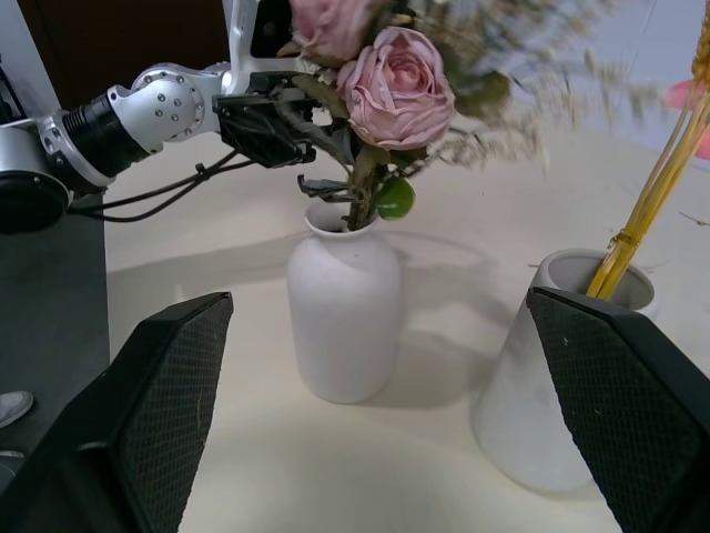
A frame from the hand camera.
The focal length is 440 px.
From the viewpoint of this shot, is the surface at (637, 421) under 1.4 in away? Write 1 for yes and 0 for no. 0
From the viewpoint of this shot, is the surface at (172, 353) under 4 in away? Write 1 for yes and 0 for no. 1
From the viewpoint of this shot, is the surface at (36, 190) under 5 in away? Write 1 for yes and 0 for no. 0
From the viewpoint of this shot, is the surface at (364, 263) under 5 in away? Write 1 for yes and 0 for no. 0
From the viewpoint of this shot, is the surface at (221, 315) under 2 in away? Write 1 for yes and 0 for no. 0
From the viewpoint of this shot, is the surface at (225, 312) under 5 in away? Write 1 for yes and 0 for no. 1
